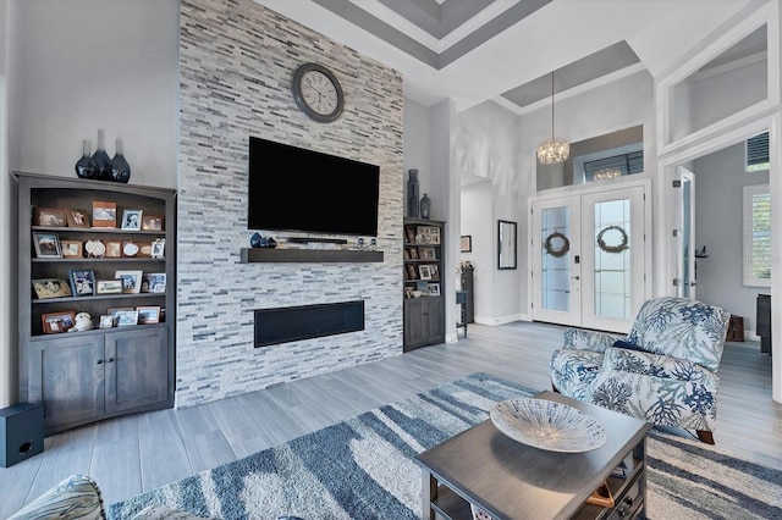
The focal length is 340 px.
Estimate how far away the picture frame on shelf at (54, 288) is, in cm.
247.1
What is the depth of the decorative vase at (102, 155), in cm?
263.5
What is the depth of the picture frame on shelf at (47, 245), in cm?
244.9
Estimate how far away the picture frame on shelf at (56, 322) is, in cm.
248.6
